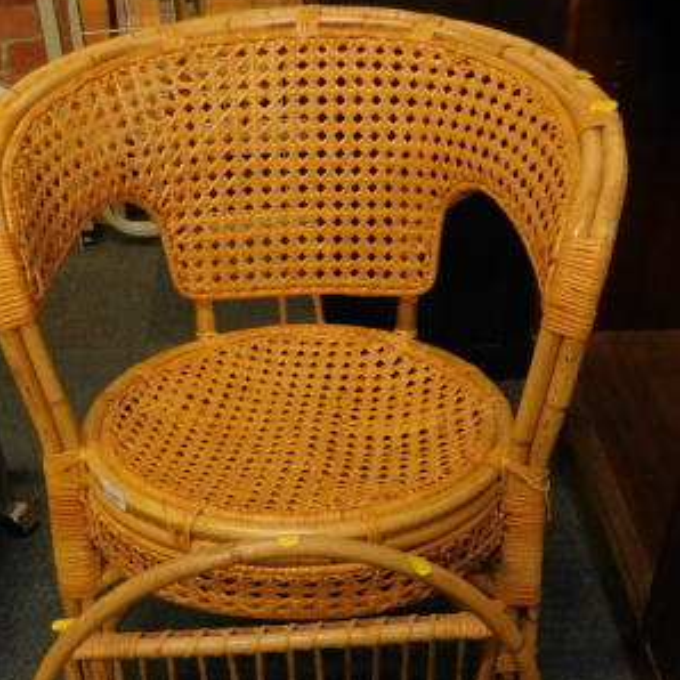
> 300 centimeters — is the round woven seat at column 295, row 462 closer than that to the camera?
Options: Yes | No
Yes
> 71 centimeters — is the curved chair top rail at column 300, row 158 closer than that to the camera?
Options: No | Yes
No
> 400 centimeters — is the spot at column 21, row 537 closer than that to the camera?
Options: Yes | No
Yes
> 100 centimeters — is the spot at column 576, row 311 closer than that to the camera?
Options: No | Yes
No
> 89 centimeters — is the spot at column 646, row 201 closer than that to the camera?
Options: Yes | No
No
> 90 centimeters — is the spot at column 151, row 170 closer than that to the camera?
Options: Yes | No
No
